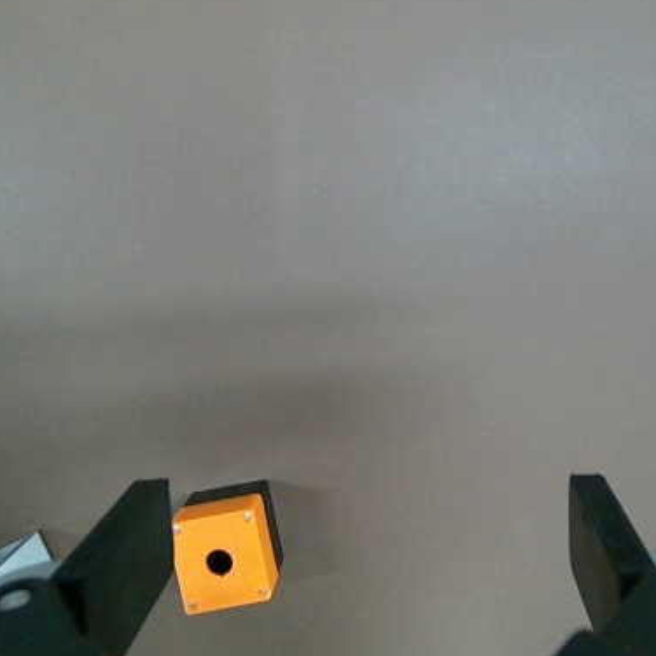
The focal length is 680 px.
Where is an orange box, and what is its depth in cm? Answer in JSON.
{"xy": [226, 532], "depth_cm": 54.6}
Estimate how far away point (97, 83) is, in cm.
58.4
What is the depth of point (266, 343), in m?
0.600
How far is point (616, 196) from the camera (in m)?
0.597
